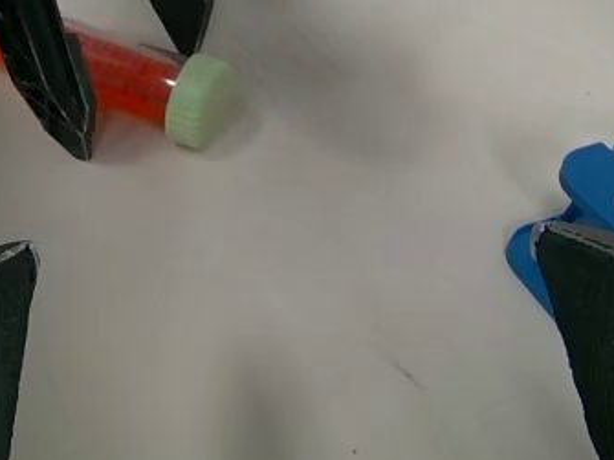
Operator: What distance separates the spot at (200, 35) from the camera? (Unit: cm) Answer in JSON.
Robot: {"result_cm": 29.0}
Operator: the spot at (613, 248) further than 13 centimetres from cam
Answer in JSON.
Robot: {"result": false}
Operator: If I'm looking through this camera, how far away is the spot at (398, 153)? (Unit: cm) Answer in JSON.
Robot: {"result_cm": 28.5}
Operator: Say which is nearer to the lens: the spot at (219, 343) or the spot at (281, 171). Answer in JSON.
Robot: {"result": "spot at (219, 343)"}
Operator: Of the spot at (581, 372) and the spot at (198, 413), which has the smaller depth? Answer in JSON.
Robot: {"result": "spot at (581, 372)"}
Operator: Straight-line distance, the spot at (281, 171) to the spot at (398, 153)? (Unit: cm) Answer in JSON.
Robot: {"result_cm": 5.0}
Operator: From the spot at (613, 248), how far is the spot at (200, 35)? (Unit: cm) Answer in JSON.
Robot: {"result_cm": 23.0}
